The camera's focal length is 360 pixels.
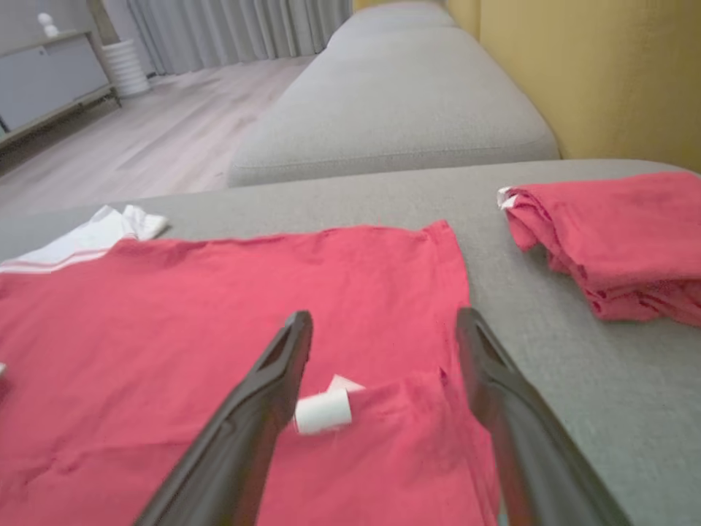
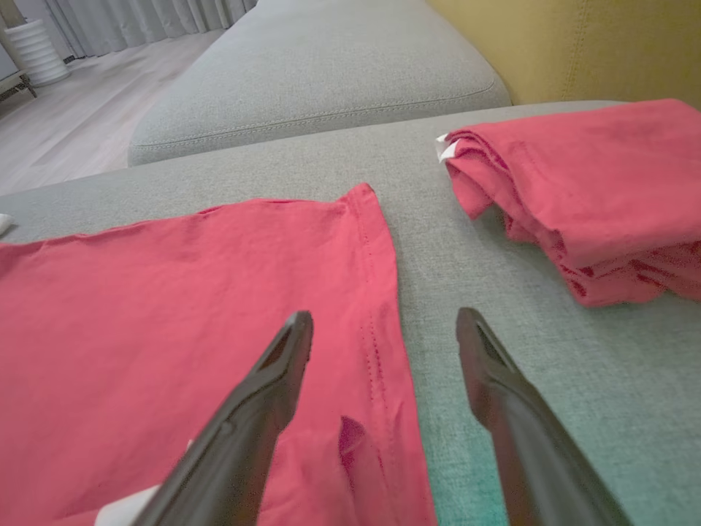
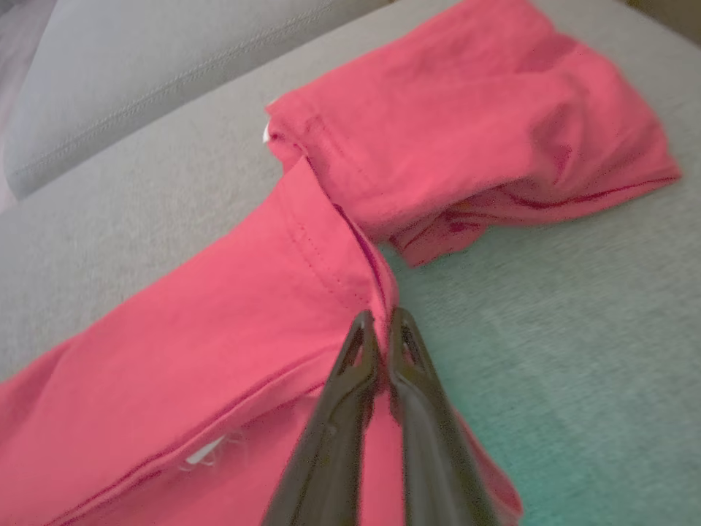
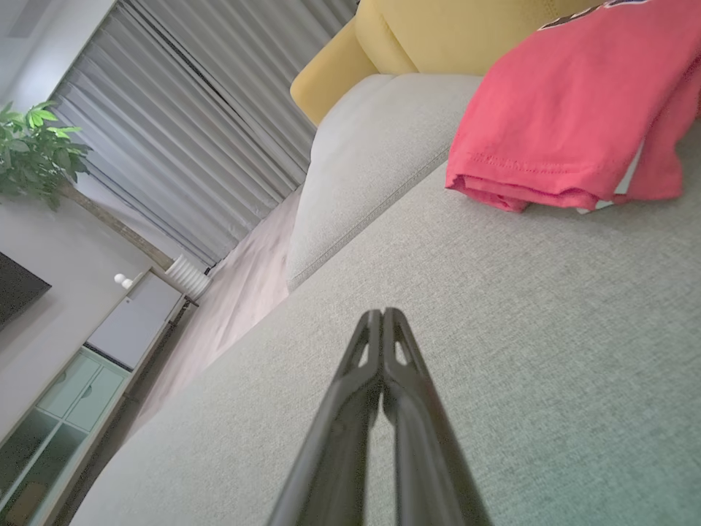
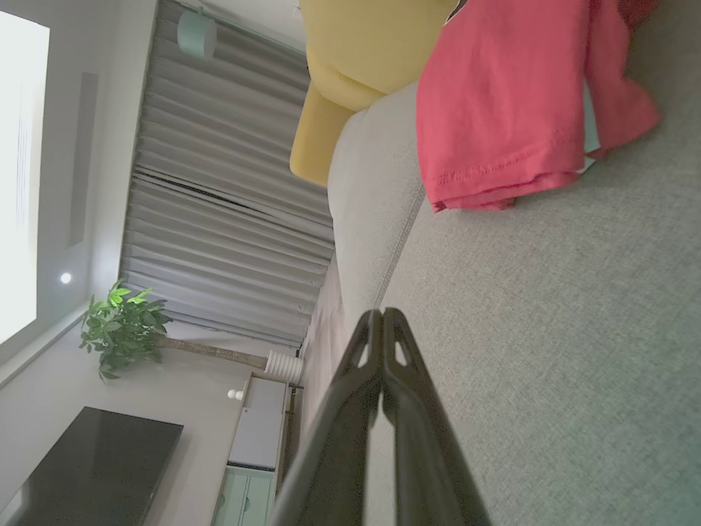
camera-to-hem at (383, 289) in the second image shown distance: 6.1 in.
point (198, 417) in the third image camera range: 5.1 in.
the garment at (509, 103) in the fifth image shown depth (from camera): 7.0 in.
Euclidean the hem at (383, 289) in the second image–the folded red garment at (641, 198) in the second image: 4.1 in.
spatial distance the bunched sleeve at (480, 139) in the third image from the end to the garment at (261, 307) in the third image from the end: 4.1 in.
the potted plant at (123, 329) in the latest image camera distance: 122.3 in.
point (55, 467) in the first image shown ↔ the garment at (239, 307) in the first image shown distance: 4.9 in.
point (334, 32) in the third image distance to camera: 12.4 in.
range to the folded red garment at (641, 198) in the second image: 4.9 in.
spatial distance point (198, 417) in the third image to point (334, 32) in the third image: 12.3 in.
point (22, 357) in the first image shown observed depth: 9.8 in.
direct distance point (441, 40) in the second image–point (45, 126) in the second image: 84.2 in.
